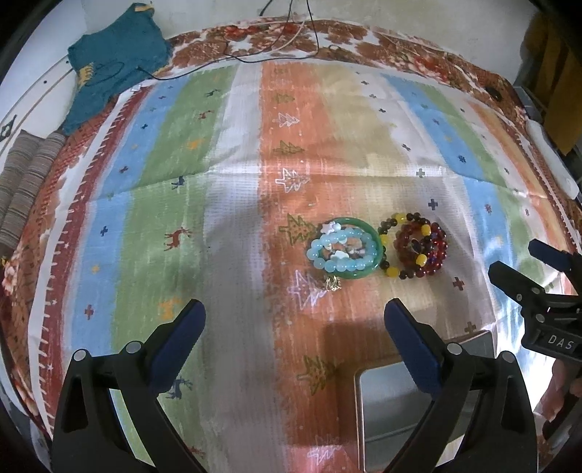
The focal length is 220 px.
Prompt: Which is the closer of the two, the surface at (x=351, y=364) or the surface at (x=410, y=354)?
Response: the surface at (x=410, y=354)

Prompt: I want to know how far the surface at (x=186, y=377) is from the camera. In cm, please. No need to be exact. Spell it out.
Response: sixteen centimetres

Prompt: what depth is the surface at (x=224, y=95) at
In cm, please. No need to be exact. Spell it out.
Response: thirty-four centimetres

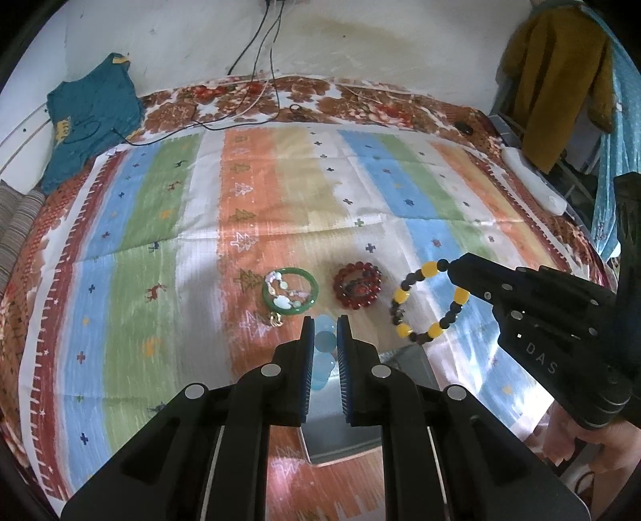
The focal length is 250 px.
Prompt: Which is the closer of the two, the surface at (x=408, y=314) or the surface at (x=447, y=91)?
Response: the surface at (x=408, y=314)

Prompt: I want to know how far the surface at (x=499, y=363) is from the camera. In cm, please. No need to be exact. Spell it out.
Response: twenty-nine centimetres

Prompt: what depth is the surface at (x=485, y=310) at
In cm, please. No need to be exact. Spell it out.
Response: thirty-five centimetres

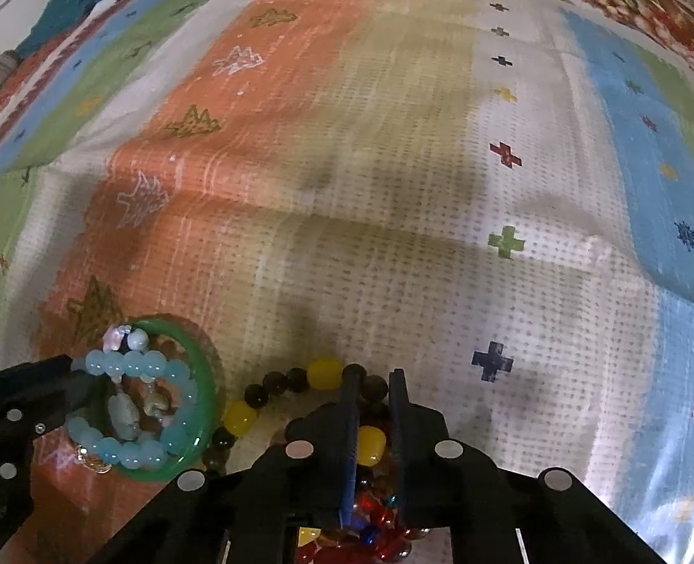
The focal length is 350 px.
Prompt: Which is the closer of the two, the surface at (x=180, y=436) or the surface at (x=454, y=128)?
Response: the surface at (x=180, y=436)

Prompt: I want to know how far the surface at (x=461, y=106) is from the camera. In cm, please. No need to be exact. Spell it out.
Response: eighteen centimetres

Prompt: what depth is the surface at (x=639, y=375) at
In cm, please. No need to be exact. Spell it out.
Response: eleven centimetres

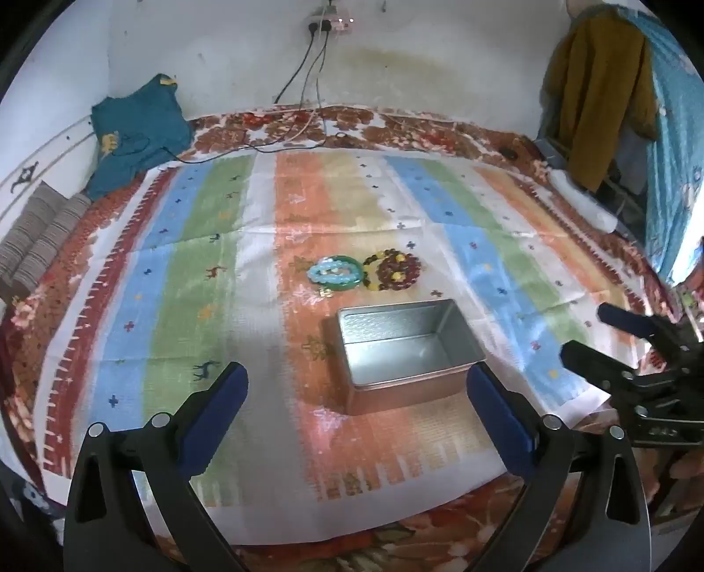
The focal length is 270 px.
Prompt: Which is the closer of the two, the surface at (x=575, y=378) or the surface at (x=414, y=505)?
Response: the surface at (x=414, y=505)

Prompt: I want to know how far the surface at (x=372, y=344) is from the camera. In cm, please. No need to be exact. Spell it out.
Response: thirty-one centimetres

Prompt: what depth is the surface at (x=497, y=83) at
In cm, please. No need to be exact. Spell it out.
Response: eighty-six centimetres

